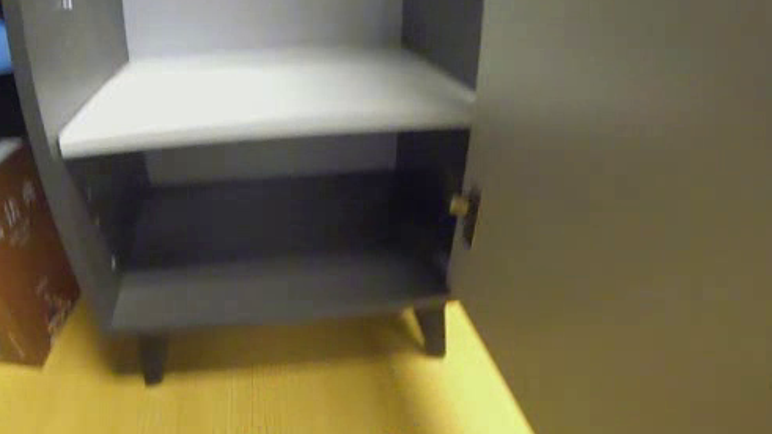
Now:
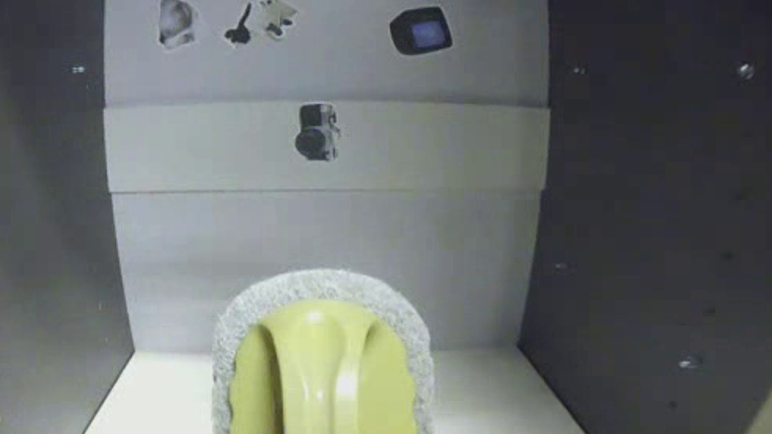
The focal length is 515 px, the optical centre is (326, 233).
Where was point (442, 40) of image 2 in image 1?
out of view
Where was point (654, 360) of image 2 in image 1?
[463, 3]
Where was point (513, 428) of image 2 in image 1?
[391, 76]
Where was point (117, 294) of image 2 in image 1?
[120, 19]
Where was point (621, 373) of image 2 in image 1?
[451, 23]
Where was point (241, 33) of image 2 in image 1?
out of view
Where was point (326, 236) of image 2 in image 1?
out of view
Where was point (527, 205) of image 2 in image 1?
out of view
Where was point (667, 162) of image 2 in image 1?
out of view
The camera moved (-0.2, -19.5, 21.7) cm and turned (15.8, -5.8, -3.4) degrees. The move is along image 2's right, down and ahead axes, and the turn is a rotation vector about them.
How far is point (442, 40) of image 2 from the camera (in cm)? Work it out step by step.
Match in image 1: out of view, so can't triangulate
Estimated depth ≈ 35.9 cm
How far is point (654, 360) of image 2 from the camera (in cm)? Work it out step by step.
Match in image 1: (463, 3)
Lens distortion: too large to triangulate
Estimated depth ≈ 24.0 cm
